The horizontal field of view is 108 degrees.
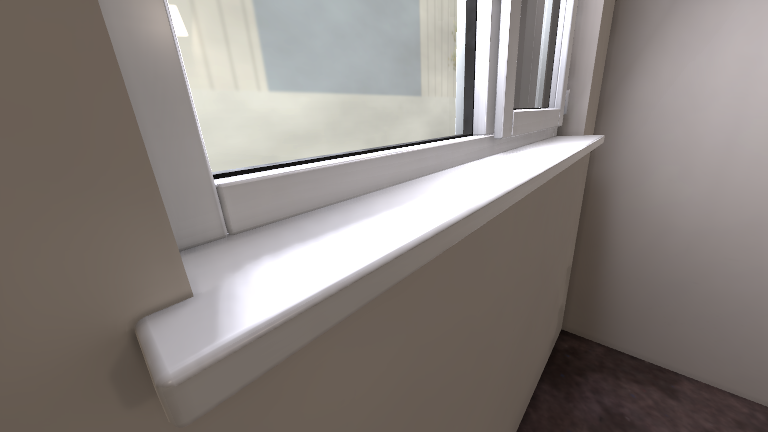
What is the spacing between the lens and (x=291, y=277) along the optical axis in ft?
0.596

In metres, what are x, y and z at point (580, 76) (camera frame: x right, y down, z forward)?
(0.686, -0.487, 0.979)

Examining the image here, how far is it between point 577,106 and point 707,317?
3.207ft

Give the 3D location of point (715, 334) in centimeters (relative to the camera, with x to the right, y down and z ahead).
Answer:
(129.3, 46.2, 109.5)

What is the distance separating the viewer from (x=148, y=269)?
0.491 feet

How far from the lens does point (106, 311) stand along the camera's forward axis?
0.140m

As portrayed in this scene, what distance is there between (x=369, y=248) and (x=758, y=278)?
60.55 inches

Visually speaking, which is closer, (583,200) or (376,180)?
(376,180)

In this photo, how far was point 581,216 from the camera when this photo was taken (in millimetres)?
1290

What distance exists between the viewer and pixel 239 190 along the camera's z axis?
0.258 meters

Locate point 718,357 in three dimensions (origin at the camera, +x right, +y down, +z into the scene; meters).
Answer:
(1.319, 0.558, 1.107)

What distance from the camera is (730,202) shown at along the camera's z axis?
0.977 metres

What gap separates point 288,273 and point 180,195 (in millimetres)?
120

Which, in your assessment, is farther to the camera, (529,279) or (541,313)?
(541,313)

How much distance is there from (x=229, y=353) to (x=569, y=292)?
5.464ft

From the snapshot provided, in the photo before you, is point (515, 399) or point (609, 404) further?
point (609, 404)

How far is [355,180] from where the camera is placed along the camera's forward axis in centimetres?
36.0

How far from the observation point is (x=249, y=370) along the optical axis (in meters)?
0.137

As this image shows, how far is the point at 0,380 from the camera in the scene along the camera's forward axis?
0.119 m

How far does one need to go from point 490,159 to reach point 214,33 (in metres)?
1.813

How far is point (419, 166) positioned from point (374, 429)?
1.192 ft

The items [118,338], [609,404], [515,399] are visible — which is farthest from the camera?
[609,404]

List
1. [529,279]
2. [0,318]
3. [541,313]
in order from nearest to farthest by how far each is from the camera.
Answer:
1. [0,318]
2. [529,279]
3. [541,313]
